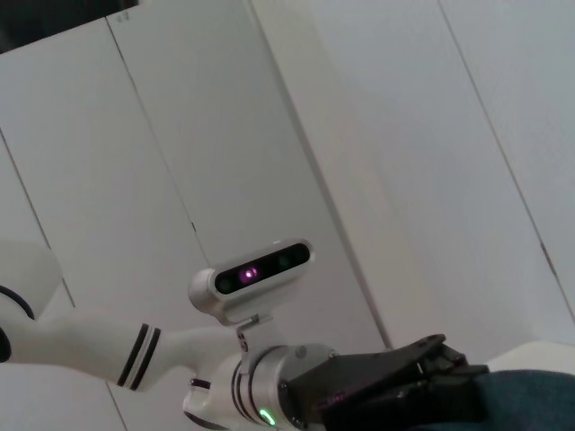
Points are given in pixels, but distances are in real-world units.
Euclidean distance the point at [482, 203] to the point at [144, 22] - 3.4 ft
the point at [482, 203] depth (from camera) - 2.5 ft
depth to the point at [144, 22] - 4.6 ft
distance camera to the point at [137, 312] - 4.6 ft
measured depth of the point at [74, 241] - 4.5 ft
